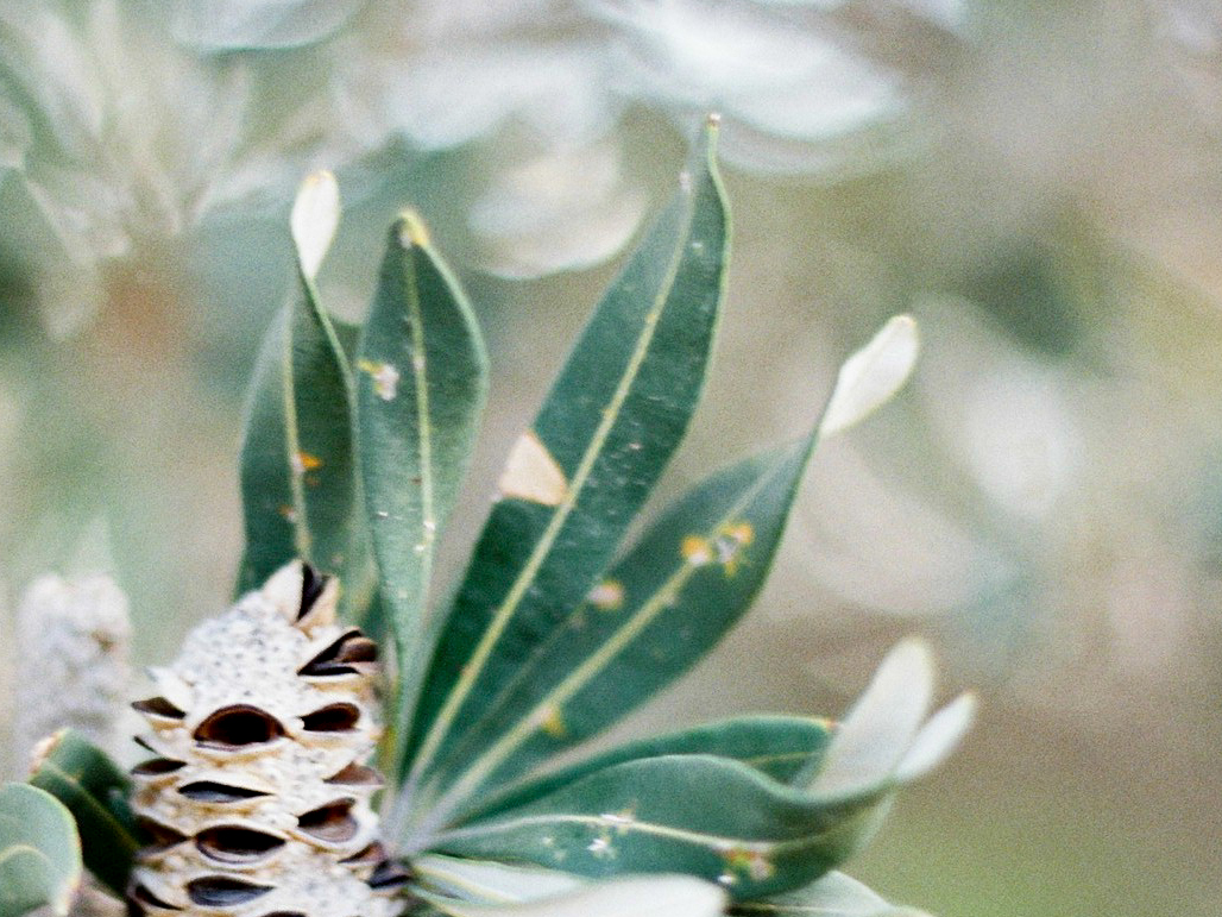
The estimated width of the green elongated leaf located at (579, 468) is 0.015 m.
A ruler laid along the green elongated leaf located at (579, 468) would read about 0.083 m.
